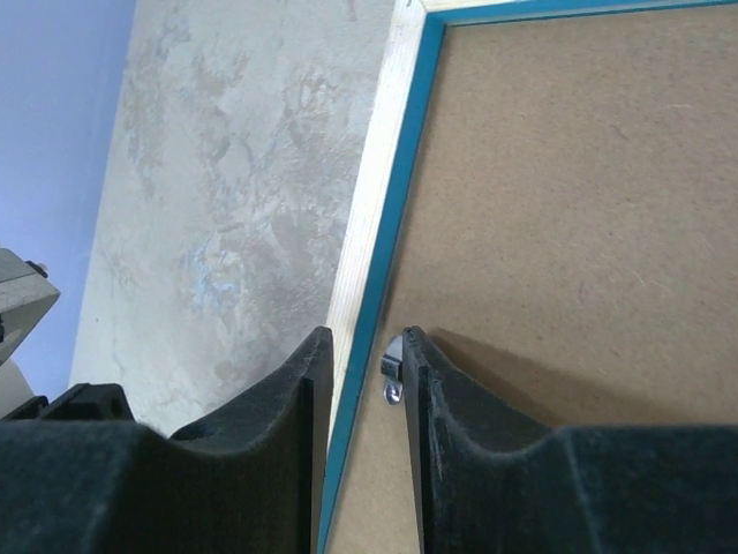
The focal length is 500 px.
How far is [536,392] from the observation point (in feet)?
0.412

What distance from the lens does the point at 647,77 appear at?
0.110 meters

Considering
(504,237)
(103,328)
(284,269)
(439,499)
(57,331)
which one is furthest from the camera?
(57,331)

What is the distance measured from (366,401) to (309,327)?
0.160 feet

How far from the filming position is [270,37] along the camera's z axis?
0.241 metres

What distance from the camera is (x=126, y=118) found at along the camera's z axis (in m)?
0.399

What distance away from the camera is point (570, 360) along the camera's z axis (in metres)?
0.121

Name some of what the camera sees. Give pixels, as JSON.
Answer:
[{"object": "small metal clip", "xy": [392, 375]}]

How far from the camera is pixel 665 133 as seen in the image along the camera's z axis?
107 mm

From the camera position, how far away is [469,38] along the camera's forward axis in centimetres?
14.4

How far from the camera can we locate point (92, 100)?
1.441 ft

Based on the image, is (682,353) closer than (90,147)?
Yes

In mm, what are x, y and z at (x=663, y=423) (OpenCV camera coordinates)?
(62, 31, 104)

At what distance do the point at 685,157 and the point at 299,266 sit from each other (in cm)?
15.0

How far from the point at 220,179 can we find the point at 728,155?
0.769ft

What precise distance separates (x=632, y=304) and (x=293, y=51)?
0.182 m

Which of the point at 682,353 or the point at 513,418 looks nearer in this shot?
the point at 513,418

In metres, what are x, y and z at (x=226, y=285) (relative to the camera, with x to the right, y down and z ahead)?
(-0.075, 0.005, 0.265)
